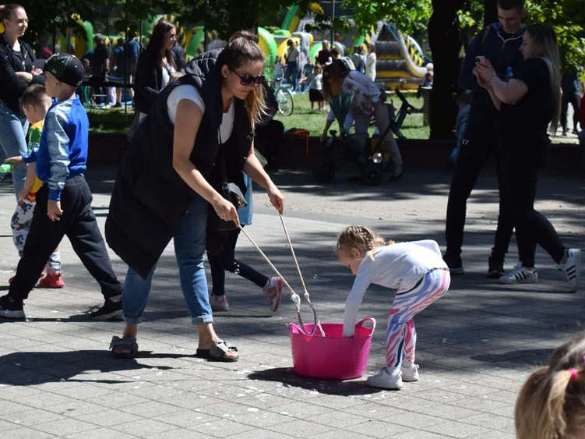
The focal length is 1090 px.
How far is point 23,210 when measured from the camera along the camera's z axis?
27.3 ft

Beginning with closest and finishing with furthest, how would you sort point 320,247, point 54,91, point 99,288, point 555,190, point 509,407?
point 509,407 → point 54,91 → point 99,288 → point 320,247 → point 555,190

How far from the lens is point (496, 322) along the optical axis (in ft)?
24.2

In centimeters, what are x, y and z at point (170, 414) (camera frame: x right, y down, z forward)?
(-59, 95, 529)

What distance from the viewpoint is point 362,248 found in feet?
18.7

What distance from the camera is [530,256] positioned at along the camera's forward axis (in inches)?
349

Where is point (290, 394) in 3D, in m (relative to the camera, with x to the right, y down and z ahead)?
(-0.01, 0.91, 5.66)

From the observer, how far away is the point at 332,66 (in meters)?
15.2

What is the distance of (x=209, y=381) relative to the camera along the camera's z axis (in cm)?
588

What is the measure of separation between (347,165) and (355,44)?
33349mm

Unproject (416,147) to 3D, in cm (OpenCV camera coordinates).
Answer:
(204, -118, 1790)

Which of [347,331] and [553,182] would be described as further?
[553,182]

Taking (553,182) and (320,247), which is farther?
(553,182)

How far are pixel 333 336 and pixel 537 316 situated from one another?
2.08 meters

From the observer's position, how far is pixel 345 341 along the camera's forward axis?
229 inches

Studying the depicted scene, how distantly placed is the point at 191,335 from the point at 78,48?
33.8 m

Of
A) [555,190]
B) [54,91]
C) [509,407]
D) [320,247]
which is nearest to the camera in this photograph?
[509,407]

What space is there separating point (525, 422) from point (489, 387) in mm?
3677

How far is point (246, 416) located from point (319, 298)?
2881 mm

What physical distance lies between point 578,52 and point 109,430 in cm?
1840

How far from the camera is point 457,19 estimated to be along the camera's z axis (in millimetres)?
19538

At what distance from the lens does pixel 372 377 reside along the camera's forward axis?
5.82 meters

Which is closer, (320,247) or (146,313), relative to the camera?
(146,313)
